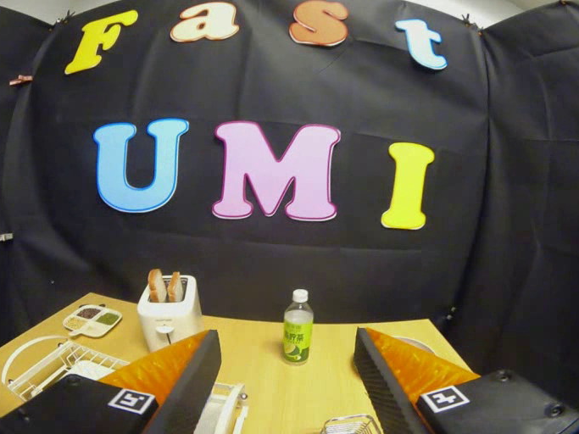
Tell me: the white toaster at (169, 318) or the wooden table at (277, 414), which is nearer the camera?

the wooden table

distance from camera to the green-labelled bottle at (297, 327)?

50.4 centimetres

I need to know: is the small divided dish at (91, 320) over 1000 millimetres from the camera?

no

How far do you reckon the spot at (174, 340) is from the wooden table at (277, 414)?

26.2 centimetres

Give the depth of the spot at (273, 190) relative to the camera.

74.3 centimetres

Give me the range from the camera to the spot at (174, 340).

47.1 centimetres

